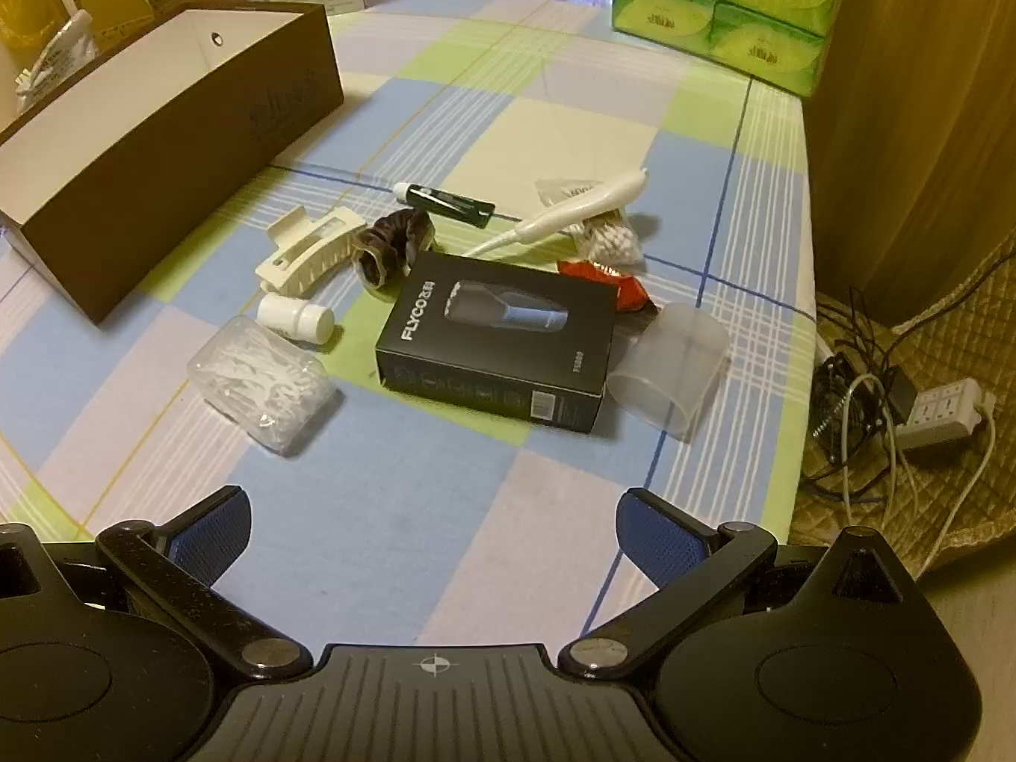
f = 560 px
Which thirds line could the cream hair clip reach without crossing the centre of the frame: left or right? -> left
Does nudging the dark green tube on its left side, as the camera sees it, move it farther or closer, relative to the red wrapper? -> closer
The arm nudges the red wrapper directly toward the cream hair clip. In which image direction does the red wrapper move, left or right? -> left
